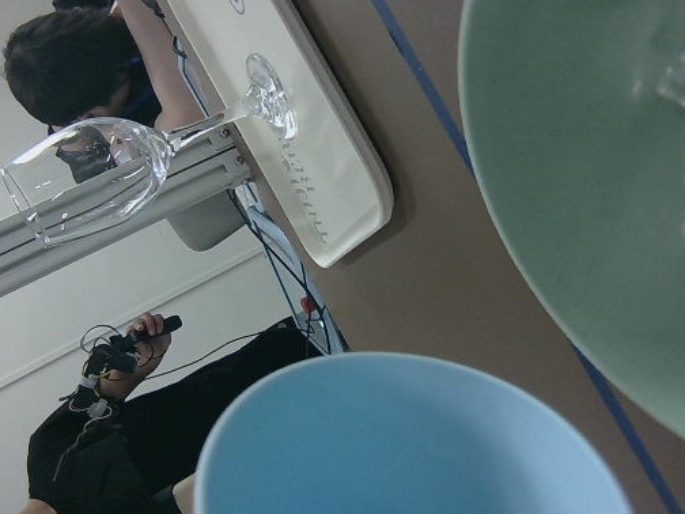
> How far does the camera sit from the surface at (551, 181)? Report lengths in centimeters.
18.3 cm
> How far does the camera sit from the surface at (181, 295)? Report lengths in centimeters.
250.4 cm
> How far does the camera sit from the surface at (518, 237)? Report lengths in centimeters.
18.5 cm
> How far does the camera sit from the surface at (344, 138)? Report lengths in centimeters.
40.0 cm
